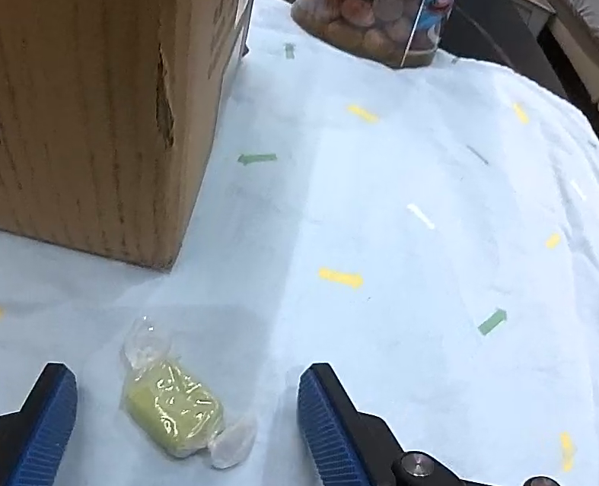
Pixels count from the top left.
Along the viewing axis, the spot at pixel (372,92) lies beyond the spot at pixel (122,5) by 6.4 inches.
Of the spot at pixel (567,109) and the spot at pixel (521,438), the shallower in depth is the spot at pixel (521,438).
As far as I can tell, the spot at pixel (189,97) is 3.9 inches from the camera.
